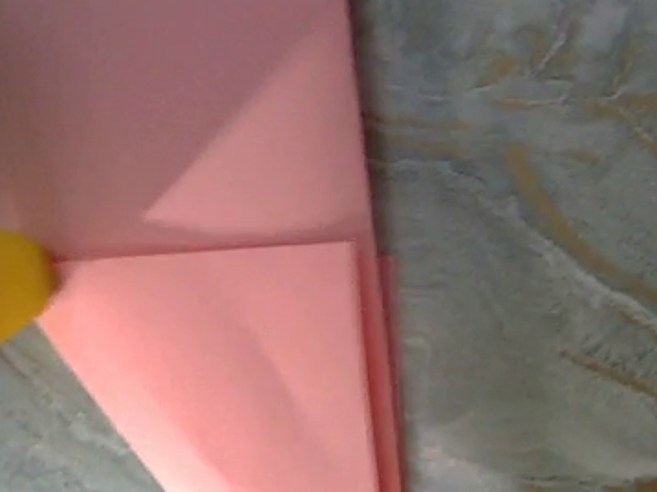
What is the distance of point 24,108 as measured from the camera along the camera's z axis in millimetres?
151

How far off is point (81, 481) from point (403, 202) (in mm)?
102

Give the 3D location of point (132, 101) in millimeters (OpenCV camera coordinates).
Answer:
(-37, -27, 134)

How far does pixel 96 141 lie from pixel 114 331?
0.125 ft

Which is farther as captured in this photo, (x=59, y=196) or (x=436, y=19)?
(x=59, y=196)

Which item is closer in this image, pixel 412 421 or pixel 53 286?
pixel 412 421

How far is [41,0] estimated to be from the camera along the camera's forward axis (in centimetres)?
14.4

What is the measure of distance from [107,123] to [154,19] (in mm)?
23

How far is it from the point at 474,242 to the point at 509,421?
1.06 inches

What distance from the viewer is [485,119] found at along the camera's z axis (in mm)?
101

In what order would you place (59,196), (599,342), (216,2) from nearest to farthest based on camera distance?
1. (599,342)
2. (216,2)
3. (59,196)

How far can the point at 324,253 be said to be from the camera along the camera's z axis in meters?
0.116

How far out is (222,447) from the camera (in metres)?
0.133

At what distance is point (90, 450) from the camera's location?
15.4cm

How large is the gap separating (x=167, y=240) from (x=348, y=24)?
53 millimetres

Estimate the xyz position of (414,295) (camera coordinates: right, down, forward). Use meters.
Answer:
(0.013, 0.008, 0.110)

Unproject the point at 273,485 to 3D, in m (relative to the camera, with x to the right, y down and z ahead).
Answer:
(-0.010, 0.043, 0.128)

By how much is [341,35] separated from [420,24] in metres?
0.013

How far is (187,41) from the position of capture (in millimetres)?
125

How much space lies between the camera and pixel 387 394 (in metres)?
0.114

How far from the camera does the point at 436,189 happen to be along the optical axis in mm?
106

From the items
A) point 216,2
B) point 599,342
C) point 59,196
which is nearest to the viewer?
point 599,342

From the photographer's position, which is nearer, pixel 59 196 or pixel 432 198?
pixel 432 198
